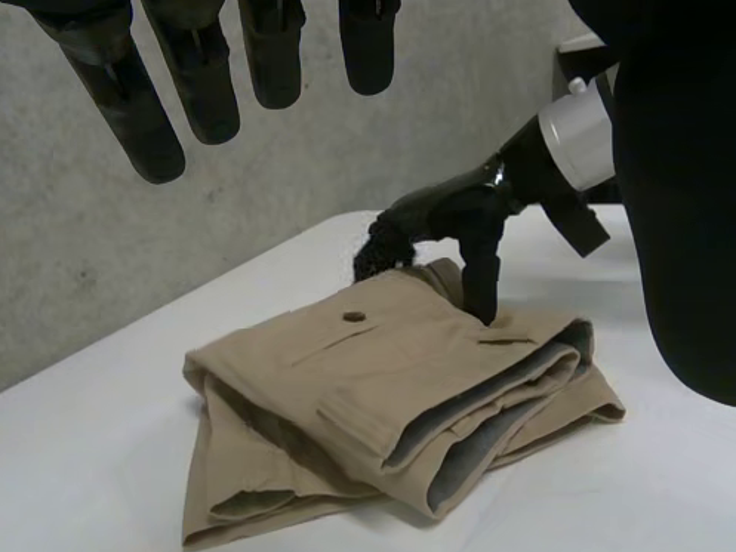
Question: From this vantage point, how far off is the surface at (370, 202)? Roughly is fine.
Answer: 106 centimetres

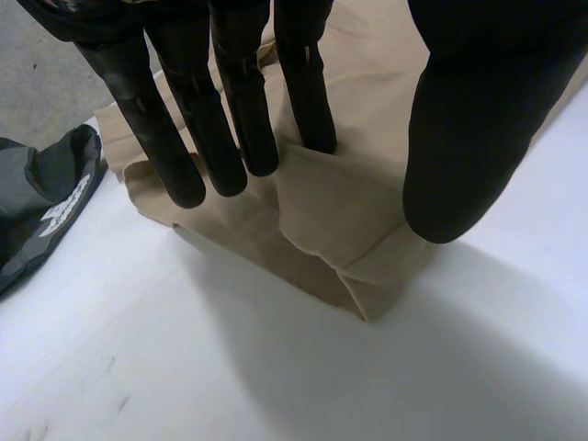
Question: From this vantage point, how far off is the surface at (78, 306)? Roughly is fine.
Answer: 20 centimetres

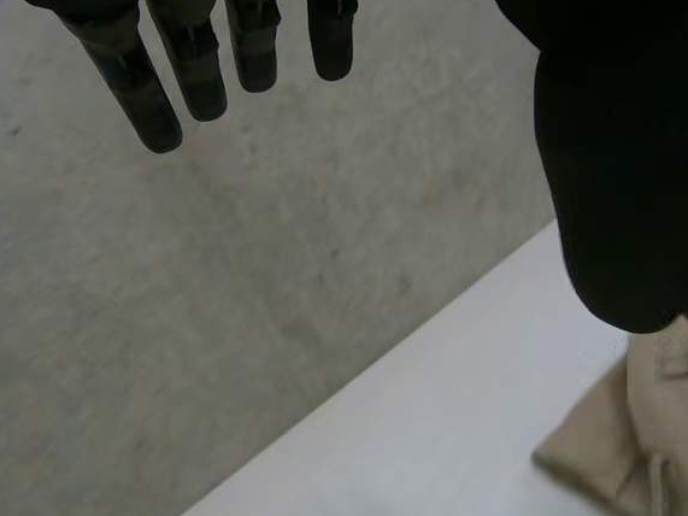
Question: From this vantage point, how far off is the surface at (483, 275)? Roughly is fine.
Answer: 80 centimetres

